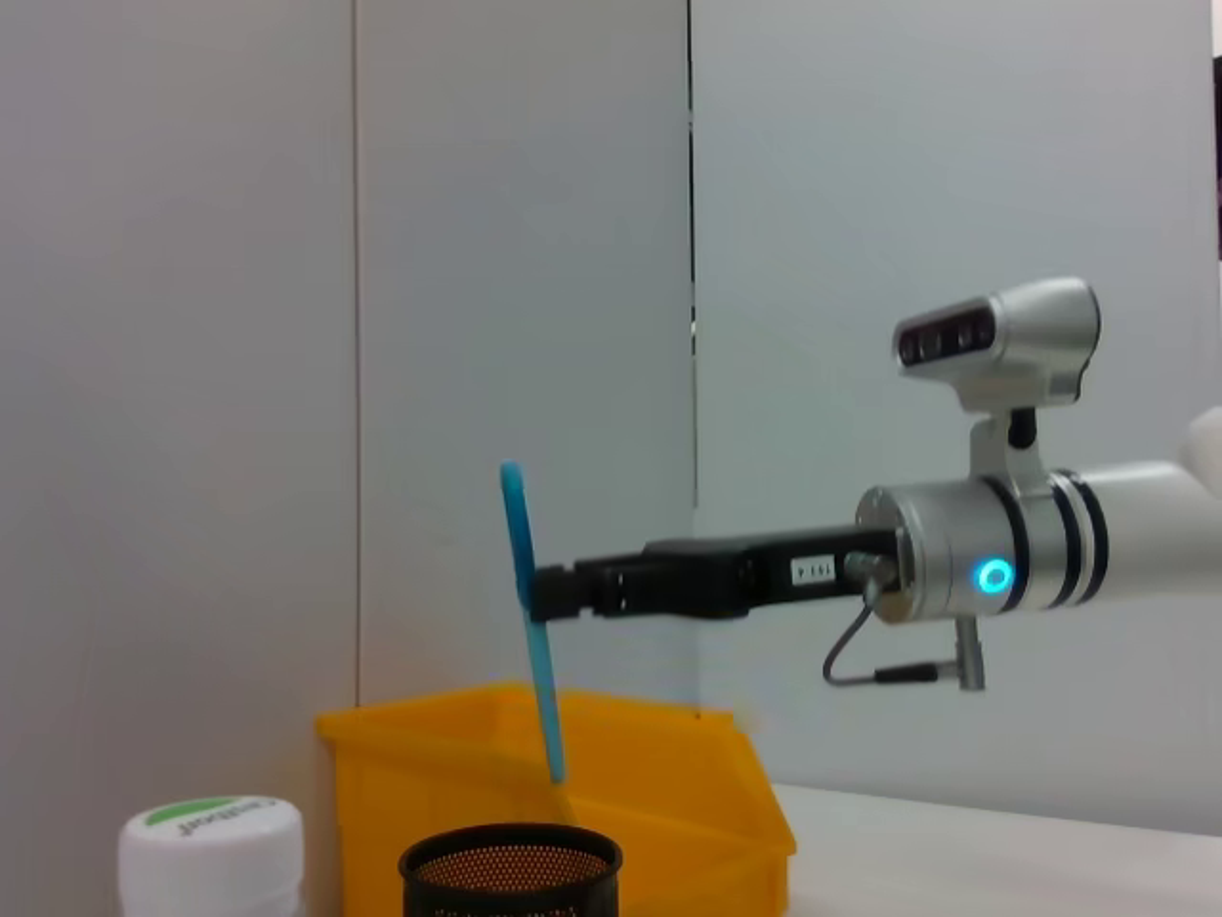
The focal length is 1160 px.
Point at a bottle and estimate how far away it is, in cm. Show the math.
Position in the image: (201, 858)
Edge pixels: (119, 856), (302, 856)
Apparent size = 302 - 119 = 183 px
Actual size ≈ 3.1 cm
Distance from the camera = focal length * actual size / apparent size = 1160 * 3.1 / 183 = 19.7 cm
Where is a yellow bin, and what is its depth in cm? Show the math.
Position in the image: (663, 778)
Edge pixels: (338, 801), (776, 801)
Apparent size = 776 - 338 = 438 px
Actual size ≈ 23.1 cm
Distance from the camera = focal length * actual size / apparent size = 1160 * 23.1 / 438 = 61.2 cm
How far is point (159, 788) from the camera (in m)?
0.548
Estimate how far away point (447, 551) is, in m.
0.725
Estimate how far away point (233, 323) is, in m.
0.589
